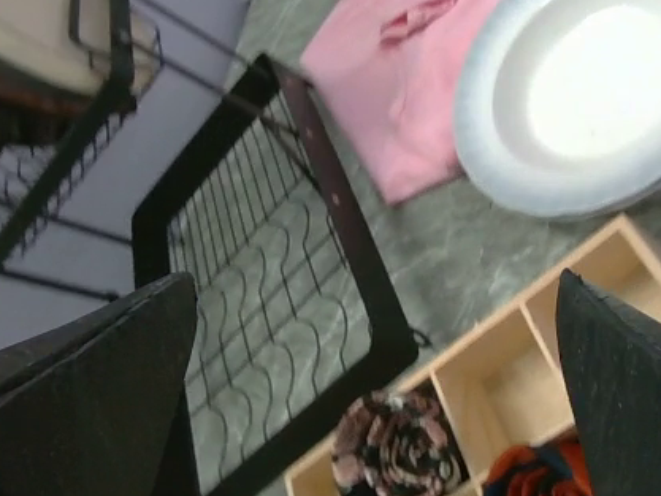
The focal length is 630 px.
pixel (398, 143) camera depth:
54.7 cm
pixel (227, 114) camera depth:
73.3 cm
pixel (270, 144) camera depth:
71.7 cm
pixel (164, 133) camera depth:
89.3 cm
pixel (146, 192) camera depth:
85.0 cm
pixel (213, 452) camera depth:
60.6 cm
